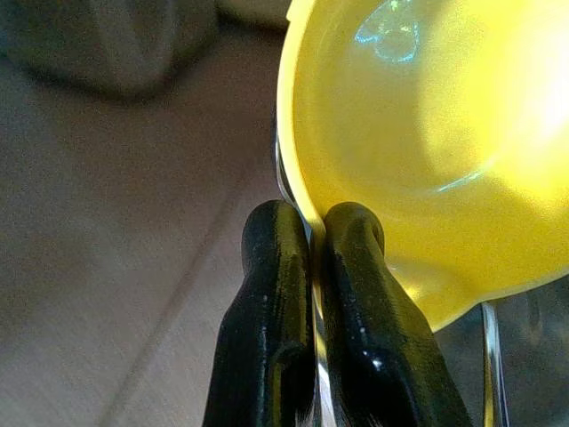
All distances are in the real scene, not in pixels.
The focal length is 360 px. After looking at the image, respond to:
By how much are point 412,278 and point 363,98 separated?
6.3 cm

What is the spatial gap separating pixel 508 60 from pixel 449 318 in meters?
0.088

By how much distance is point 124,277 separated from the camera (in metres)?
0.163

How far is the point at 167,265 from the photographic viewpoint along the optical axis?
0.168 meters

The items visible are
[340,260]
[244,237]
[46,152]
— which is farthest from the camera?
[46,152]

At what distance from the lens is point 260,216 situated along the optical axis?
9.0cm

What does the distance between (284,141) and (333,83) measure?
0.126 ft

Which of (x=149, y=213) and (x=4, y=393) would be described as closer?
(x=4, y=393)

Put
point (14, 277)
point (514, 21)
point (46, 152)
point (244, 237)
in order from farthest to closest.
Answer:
point (46, 152), point (14, 277), point (514, 21), point (244, 237)

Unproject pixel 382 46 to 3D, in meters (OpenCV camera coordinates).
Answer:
(0.030, -0.053, 0.114)

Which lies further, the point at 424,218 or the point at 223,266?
the point at 223,266

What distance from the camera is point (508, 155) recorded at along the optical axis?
13.1 centimetres

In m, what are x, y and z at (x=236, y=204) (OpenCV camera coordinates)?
(-0.028, -0.005, 0.191)

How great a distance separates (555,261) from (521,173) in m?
0.033

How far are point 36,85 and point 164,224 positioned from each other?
15.2 cm

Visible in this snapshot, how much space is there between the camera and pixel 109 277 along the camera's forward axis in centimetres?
16.3

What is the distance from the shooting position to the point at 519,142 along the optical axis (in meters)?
0.130

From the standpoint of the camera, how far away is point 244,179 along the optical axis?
201 mm

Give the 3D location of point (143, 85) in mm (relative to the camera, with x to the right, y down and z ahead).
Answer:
(-89, -78, 221)

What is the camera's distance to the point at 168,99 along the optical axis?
9.40 inches

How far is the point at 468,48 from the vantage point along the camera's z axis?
12.0 centimetres

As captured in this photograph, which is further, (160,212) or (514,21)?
(160,212)

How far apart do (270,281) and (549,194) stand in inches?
4.46
